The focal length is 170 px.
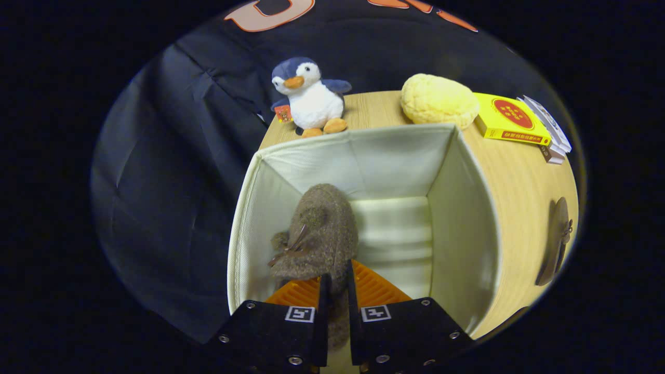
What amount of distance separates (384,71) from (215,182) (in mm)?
794

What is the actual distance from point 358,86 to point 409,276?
24.50 inches

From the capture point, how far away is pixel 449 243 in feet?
0.477

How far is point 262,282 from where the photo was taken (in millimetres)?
132

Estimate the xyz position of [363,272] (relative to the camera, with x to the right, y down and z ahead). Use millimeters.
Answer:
(19, 67, 114)

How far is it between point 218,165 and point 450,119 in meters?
0.806

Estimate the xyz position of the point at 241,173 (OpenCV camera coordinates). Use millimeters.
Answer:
(-440, -109, 689)

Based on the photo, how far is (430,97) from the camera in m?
0.219

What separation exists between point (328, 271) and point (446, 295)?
13.7cm

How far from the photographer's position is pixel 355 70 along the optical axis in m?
0.413

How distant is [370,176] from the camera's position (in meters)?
0.187

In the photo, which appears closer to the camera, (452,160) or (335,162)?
(452,160)

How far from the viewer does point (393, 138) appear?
12.9cm

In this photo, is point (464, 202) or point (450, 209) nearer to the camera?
point (464, 202)

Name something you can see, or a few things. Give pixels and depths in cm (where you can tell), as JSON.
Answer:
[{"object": "plush penguin", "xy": [310, 98], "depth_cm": 29.4}, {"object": "yellow book", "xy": [512, 120]}, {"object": "open storage box", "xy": [470, 208], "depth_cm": 10.5}, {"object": "bench", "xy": [519, 182]}, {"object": "yellow bun-shaped cushion", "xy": [439, 98], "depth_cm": 21.1}, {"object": "fuzzy brown shoe", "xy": [320, 234], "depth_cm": 13.8}]

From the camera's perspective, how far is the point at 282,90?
0.875 feet

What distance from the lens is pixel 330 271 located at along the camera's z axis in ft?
0.380

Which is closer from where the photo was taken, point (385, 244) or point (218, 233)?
point (385, 244)
